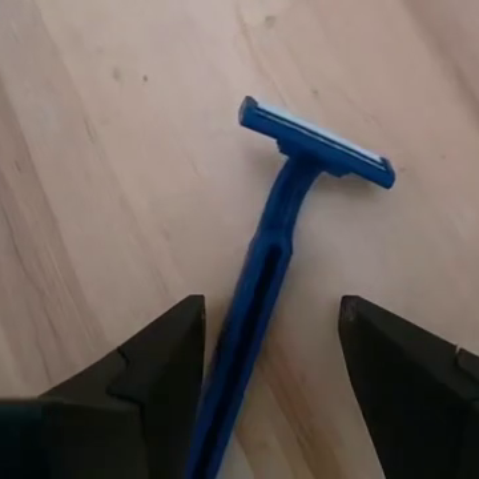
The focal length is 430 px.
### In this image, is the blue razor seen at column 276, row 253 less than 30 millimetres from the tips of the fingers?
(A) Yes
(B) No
A

